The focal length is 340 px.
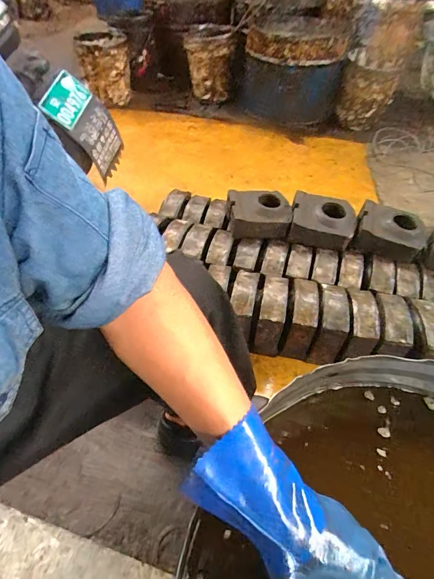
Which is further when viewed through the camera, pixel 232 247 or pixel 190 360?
pixel 232 247

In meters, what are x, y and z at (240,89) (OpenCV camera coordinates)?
(0.150, -1.284, 2.216)

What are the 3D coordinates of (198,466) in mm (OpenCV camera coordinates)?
(-16, 152, 297)

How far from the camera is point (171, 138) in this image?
2.09 meters

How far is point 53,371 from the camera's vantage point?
386 mm

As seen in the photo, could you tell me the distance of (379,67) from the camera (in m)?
2.03

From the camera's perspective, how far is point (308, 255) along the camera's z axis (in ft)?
3.33

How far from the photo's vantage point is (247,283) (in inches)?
36.92

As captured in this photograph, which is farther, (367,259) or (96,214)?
(367,259)

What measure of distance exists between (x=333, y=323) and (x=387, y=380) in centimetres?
31.7

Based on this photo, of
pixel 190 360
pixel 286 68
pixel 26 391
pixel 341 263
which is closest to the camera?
pixel 190 360

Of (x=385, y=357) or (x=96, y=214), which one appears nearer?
(x=96, y=214)

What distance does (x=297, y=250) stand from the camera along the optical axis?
1.03 meters

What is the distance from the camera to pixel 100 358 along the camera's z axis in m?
0.40

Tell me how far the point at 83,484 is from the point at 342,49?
2119 mm

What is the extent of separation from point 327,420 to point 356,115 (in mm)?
2056

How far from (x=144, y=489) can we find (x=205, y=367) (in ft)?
1.81

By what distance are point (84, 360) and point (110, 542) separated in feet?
1.58

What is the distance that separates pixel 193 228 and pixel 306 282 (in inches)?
16.00

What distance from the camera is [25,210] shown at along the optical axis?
21.3cm

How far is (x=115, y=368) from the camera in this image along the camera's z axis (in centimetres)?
40.8

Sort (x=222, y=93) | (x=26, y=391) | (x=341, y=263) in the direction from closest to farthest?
1. (x=26, y=391)
2. (x=341, y=263)
3. (x=222, y=93)

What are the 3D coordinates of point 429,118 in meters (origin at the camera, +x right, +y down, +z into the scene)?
(1.411, -1.138, 2.293)
